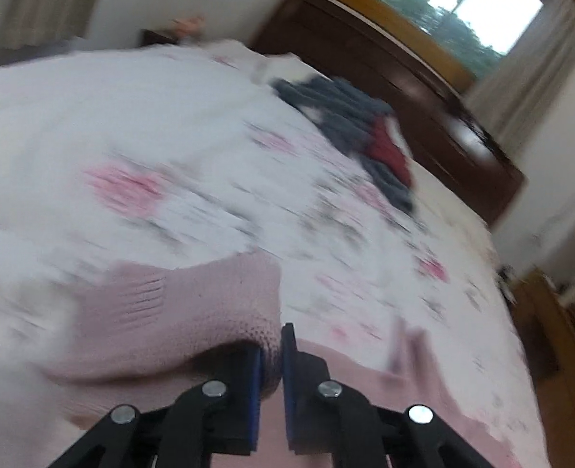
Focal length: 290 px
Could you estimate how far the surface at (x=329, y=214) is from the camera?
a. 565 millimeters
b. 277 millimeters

a. 565 millimeters

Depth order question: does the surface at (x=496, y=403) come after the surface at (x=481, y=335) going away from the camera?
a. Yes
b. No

b. No

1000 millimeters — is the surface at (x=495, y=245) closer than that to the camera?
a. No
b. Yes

a. No

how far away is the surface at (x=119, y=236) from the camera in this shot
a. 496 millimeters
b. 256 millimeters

b. 256 millimeters

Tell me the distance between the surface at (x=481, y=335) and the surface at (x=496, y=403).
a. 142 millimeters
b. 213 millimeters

b. 213 millimeters

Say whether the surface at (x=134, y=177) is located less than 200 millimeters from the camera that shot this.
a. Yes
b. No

b. No

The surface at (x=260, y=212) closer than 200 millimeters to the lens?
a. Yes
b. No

b. No

